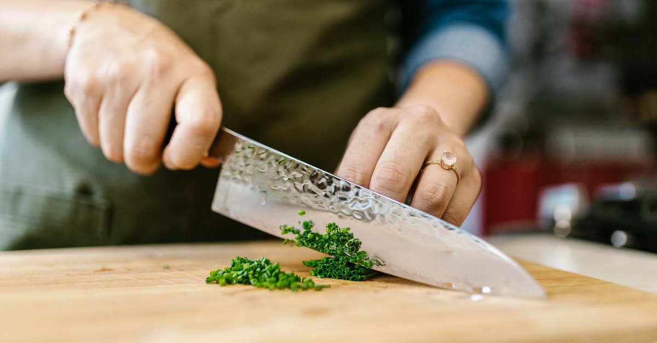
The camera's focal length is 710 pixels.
What is the length of the pile of chopped green herbs at pixel x=260, y=276 at its widest or tallest, whichever is longer?
Answer: About 6.4 cm
What's the straight distance from the chef's knife at pixel x=368, y=220 over to the pile of chopped green herbs at pixel x=260, y=276?
Answer: About 6.8 cm
